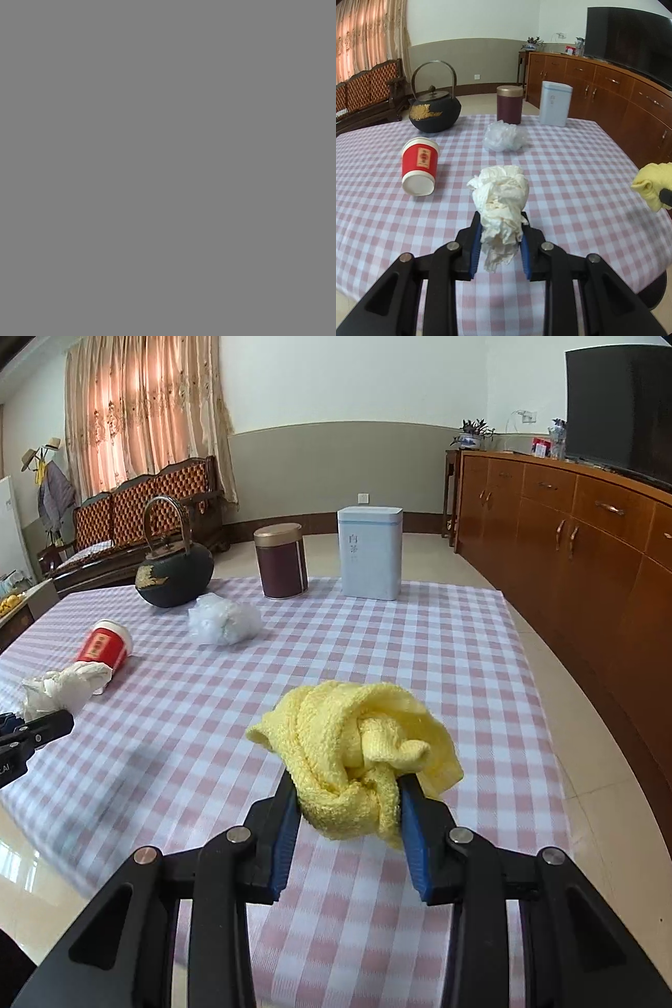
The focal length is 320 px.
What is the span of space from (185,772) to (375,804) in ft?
0.616

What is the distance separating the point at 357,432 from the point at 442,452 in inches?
26.79

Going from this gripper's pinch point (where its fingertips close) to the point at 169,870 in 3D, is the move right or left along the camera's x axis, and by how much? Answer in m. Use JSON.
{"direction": "left", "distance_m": 0.049}

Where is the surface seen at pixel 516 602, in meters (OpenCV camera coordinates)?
(0.870, -0.349, 1.342)

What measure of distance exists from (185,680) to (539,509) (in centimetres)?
140.0

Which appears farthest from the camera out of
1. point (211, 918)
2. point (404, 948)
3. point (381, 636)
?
point (381, 636)

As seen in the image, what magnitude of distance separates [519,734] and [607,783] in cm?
74.4

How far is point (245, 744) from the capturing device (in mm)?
246

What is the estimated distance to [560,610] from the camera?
994mm

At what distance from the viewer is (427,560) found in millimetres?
1887

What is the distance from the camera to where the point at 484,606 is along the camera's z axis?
40.9 cm

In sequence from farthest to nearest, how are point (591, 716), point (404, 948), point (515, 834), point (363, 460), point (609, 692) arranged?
point (363, 460) > point (591, 716) > point (609, 692) > point (515, 834) > point (404, 948)

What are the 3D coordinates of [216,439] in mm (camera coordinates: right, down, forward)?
(-952, -1852, 1884)

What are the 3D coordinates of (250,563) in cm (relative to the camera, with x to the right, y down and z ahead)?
(-58.8, -75.6, 205.4)

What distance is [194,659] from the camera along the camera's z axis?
0.354m

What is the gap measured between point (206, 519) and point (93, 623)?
190.0 cm

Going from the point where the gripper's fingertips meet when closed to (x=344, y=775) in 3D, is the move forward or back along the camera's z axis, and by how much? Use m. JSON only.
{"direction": "back", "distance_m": 0.026}

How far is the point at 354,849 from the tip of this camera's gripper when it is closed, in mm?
78

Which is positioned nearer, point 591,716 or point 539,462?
point 591,716

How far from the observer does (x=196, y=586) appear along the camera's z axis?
0.480m

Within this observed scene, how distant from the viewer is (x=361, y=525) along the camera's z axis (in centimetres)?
37.7

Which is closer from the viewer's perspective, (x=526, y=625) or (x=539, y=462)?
(x=539, y=462)

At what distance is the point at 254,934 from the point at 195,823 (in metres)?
0.090

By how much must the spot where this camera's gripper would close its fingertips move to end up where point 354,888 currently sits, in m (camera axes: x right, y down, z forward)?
(0.004, 0.080, 0.025)

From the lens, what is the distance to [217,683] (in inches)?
12.30

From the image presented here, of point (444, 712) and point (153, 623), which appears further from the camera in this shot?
point (153, 623)

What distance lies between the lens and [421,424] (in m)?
1.852
